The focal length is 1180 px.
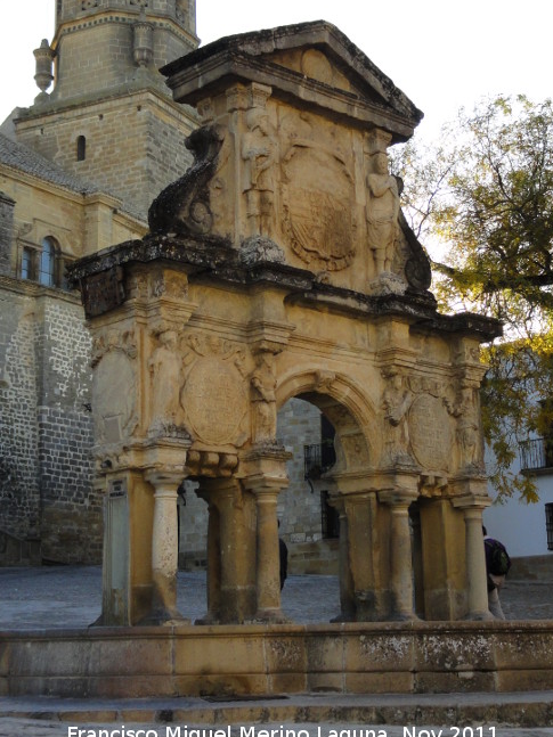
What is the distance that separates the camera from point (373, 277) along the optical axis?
13.1m

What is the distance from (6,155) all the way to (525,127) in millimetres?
22014

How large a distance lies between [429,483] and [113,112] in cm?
3140

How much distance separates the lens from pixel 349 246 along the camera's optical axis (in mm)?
12937

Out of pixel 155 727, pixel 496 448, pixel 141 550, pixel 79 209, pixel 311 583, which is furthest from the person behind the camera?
pixel 79 209

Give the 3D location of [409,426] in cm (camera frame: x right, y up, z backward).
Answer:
(146, -64, -1288)

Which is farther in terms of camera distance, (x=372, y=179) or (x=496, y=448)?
(x=496, y=448)

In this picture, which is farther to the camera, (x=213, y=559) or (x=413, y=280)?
(x=413, y=280)

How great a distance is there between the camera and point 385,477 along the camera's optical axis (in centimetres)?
1242

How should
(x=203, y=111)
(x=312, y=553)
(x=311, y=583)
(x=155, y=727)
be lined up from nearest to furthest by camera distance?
(x=155, y=727), (x=203, y=111), (x=311, y=583), (x=312, y=553)

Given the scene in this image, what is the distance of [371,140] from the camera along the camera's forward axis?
13498mm

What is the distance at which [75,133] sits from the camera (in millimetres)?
42395

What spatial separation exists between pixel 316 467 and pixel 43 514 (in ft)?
26.1

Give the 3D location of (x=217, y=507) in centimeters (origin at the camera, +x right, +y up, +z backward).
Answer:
(-58, -136, -1154)

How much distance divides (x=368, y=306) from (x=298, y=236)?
3.59 feet

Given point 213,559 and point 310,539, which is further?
point 310,539

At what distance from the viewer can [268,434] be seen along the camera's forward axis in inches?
443

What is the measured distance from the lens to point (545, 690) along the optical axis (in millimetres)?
9402

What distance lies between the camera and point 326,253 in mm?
12679

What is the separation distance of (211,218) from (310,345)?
5.42 ft

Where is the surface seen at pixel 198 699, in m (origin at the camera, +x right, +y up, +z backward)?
(-0.60, -2.57, -9.15)

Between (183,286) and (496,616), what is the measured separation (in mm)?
5439

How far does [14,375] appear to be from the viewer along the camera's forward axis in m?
32.7
